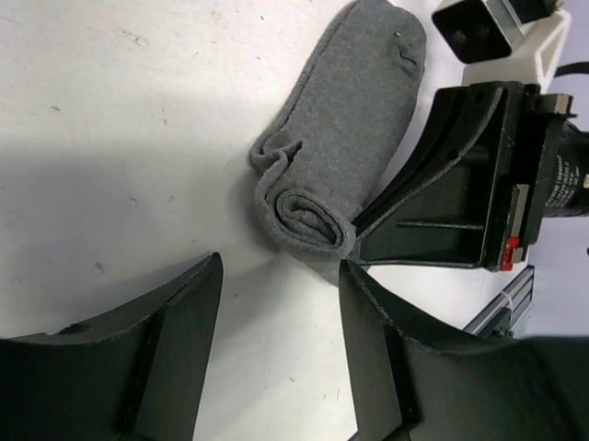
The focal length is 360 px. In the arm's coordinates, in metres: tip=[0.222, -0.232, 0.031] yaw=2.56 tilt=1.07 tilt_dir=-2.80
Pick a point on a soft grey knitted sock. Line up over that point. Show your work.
Soft grey knitted sock: at (322, 155)
Where the gripper would land: (243, 257)
Gap right in the picture ≈ 0.046 m
Gap up in the picture ≈ 0.048 m
Picture right, in the arm's axes = (cos(yaw), sin(yaw)) = (cos(2.56), sin(2.56)) = (-0.836, 0.549)
Picture up, in the arm's axes = (-sin(yaw), cos(yaw)) = (-0.549, -0.836)
Move = gap right × picture right + gap up × picture up = 0.046 × (-0.836, 0.549) + 0.048 × (-0.549, -0.836) = (-0.065, -0.015) m
New position = tip + move = (0.222, -0.232) + (-0.065, -0.015) = (0.157, -0.247) m
Length of the move = √((-0.065)² + (-0.015)²) = 0.067 m
Lined up already (within 0.02 m)? 0.067 ≥ 0.02, so no
